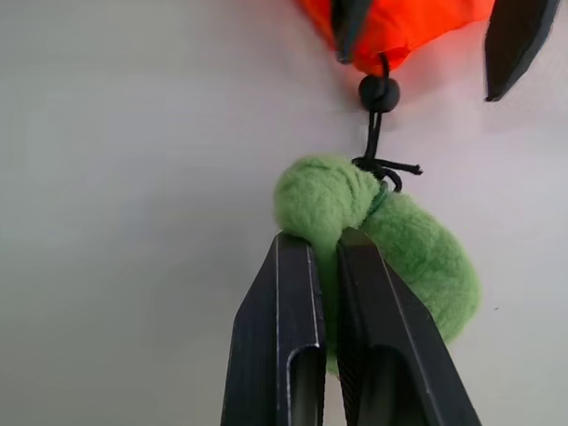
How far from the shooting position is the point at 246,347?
0.196ft

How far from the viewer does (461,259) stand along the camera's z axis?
0.100 m

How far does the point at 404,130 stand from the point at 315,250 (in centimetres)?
10.3

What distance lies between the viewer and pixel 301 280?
68 millimetres

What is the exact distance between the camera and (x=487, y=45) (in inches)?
6.51

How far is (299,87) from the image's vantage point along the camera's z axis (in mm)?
155

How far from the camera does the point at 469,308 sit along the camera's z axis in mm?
96

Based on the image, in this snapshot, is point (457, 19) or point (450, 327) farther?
point (457, 19)

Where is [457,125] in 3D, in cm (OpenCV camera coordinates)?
(8.0, -4.1, 17.0)

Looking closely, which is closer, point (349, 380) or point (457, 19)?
point (349, 380)

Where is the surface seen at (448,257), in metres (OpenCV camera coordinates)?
(0.045, 0.012, 0.099)

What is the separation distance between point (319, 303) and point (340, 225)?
0.024 m

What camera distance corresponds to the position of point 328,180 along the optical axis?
0.086m

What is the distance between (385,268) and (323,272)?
14 millimetres

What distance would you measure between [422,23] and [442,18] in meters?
0.013

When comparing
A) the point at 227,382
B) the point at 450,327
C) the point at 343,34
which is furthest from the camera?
the point at 343,34

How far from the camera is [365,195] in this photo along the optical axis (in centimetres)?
9.9

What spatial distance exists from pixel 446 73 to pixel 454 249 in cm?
11.9

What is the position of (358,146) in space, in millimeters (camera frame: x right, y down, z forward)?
(30, -27, 151)

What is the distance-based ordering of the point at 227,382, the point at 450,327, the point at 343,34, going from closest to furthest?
the point at 227,382 → the point at 450,327 → the point at 343,34

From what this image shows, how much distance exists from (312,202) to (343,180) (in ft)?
0.044

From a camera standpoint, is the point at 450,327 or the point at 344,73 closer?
the point at 450,327

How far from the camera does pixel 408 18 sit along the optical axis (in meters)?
0.154
